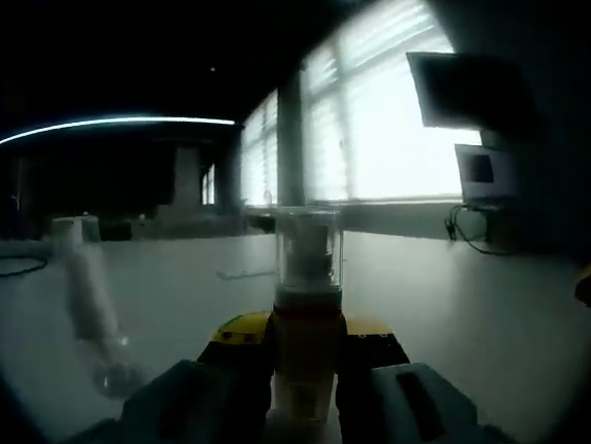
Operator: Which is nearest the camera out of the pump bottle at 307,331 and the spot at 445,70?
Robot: The pump bottle at 307,331
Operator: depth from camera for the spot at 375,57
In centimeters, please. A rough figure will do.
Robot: About 136 cm
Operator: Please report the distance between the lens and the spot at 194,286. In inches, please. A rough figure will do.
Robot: About 13 in
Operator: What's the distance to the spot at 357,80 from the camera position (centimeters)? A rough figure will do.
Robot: About 158 cm
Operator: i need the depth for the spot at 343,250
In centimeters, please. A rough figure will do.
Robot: About 63 cm
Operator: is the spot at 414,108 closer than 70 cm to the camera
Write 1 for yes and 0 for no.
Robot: 0
